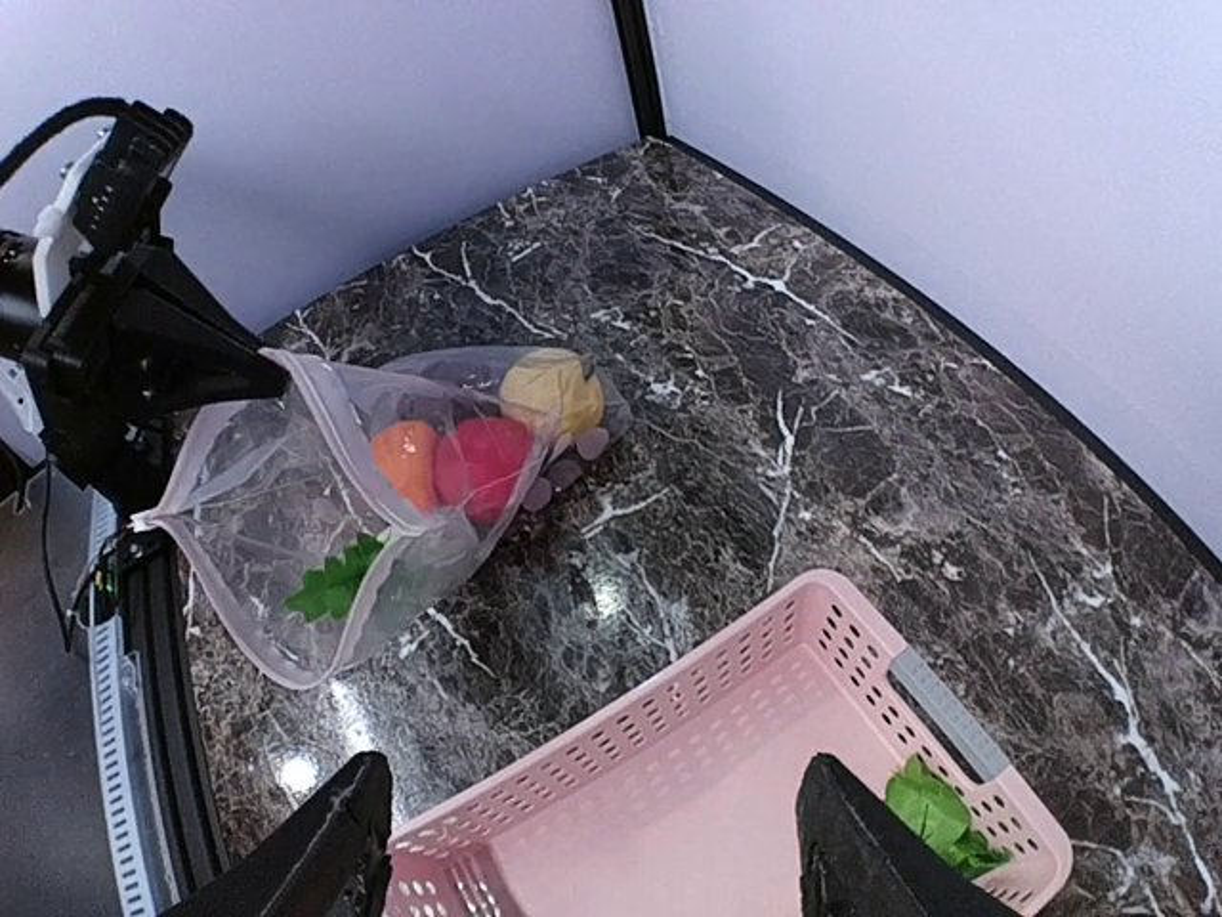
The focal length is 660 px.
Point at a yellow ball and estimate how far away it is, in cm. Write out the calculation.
Location: (545, 390)
Opposite edges: (508, 372), (604, 410)
Span in pixels = √((604 - 508)² + (410 - 372)²) = 103 px
Physical span ≈ 7.6 cm
Distance from the camera = focal length · physical span / span in pixels = 660 · 7.6 / 103 = 48.7 cm
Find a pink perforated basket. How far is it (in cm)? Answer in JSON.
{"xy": [655, 810], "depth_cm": 33.7}
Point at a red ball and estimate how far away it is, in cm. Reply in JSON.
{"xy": [482, 459], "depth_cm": 42.7}
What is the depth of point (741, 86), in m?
0.625
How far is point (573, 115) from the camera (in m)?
0.787
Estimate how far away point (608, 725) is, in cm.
30.4
